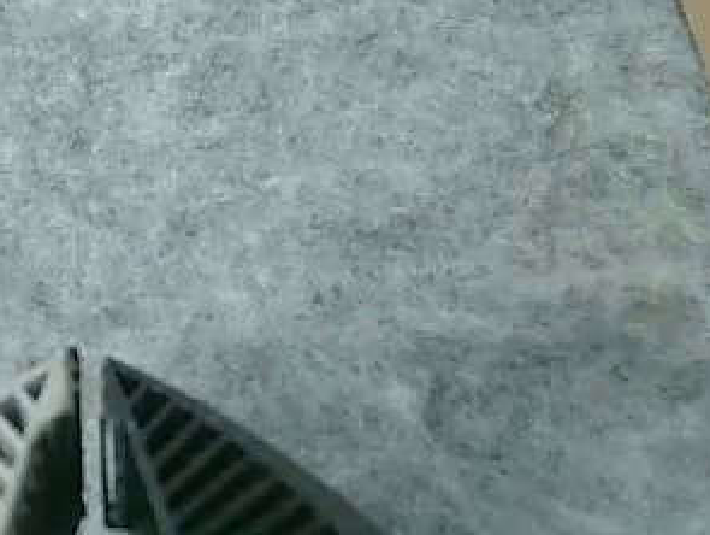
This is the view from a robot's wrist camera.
depth to the spot at (518, 247) ... 21.0 centimetres
measured depth of the spot at (583, 300) ... 20.7 centimetres
the spot at (359, 177) camera depth ... 21.1 centimetres
less depth (the spot at (193, 507) vs the spot at (624, 353)) ... The spot at (193, 507)
the spot at (34, 136) z-depth ... 21.1 centimetres
the spot at (282, 186) z distance from camera ... 20.9 centimetres
